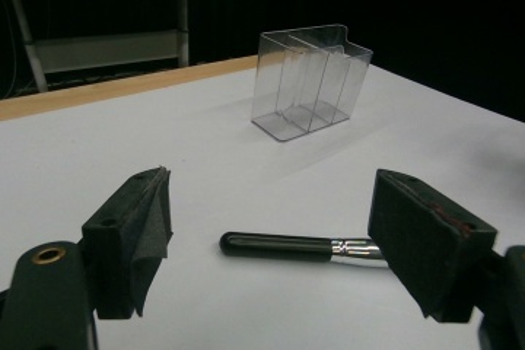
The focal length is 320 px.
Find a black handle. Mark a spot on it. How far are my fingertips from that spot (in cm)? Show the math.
Where the fingertips would meet: pixel (266, 196), depth ≈ 11.4 cm
Black handle: pixel (239, 244), depth ≈ 22.4 cm
Forward = object depth - fingertip depth = 22.4 - 11.4 = 11.0 cm
Right of the fingertips ≈ -0.9 cm
Down from the fingertips ≈ 4.1 cm
Distance = √(forward² + right² + down²) = √(11.0² + (-0.9)² + 4.1²) = 11.8 cm
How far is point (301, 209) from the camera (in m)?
0.275
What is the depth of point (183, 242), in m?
0.235
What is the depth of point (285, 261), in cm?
23.1
